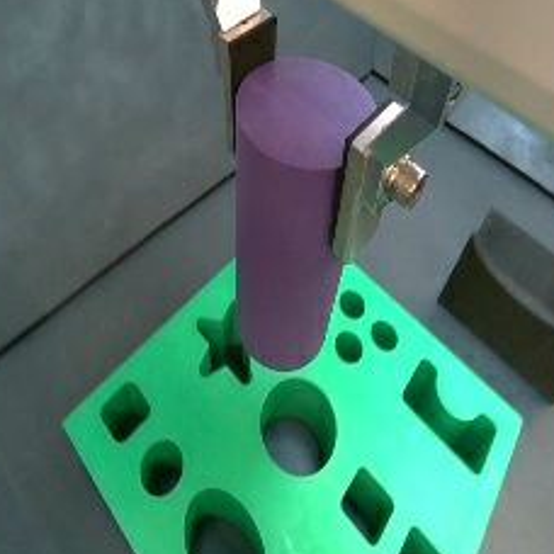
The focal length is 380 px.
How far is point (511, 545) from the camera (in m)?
0.282
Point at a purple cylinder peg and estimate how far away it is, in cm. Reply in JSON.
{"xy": [295, 117], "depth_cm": 12.5}
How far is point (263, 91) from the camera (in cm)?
13.1
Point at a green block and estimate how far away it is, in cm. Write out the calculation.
Location: (416, 450)
Endpoints: (69, 416), (518, 416)
Apparent size = 518 - 69 = 449 px
Real size ≈ 31.9 cm
Distance from the camera = focal length * real size / apparent size = 380 * 31.9 / 449 = 27.0 cm
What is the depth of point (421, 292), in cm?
39.7
